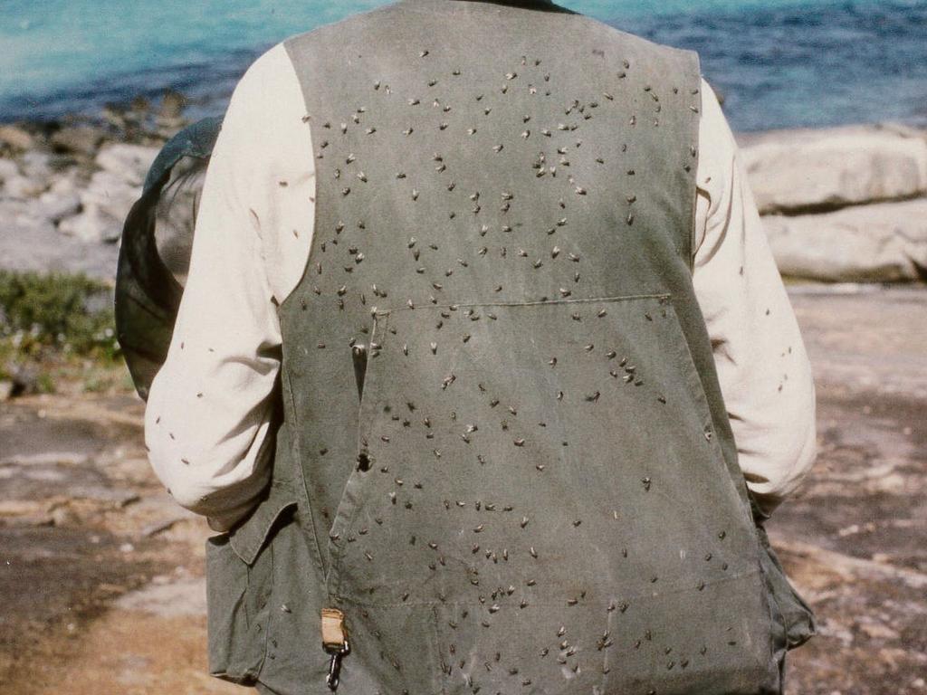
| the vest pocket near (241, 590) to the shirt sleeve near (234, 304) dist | 0.3 metres |
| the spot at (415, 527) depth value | 1.6 metres |
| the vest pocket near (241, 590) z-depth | 1.7 metres |
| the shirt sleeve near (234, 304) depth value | 1.6 metres |
